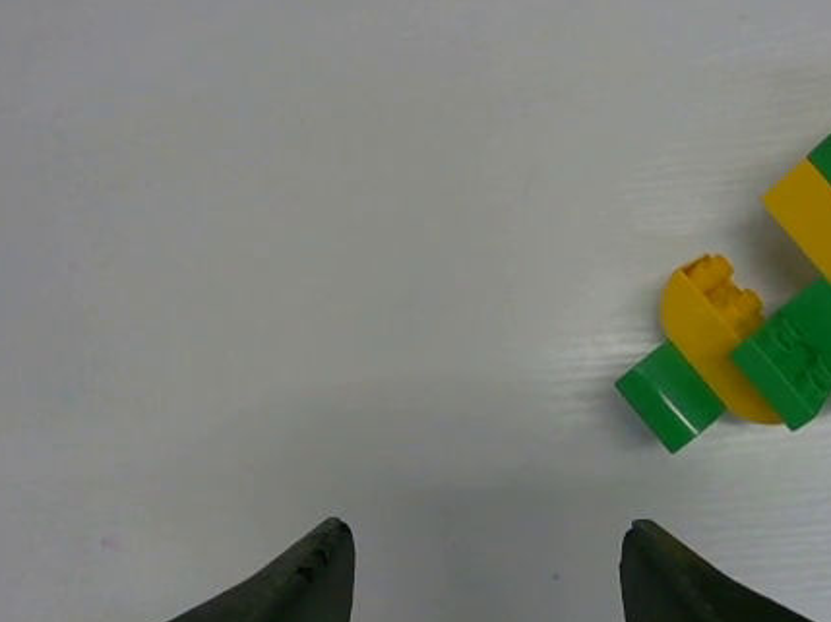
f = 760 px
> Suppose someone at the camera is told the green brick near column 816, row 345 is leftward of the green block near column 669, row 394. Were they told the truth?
no
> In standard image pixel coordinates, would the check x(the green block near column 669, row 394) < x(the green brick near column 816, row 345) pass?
yes
